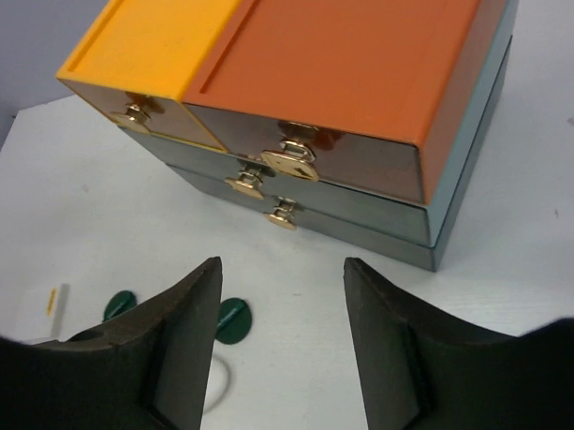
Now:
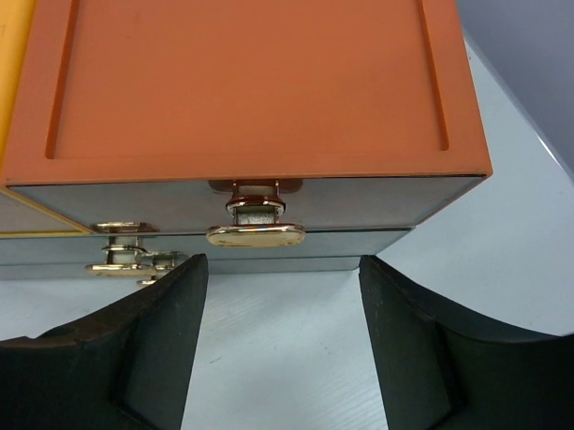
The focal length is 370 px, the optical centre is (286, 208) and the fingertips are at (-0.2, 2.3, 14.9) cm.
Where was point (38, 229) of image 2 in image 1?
[207, 141]
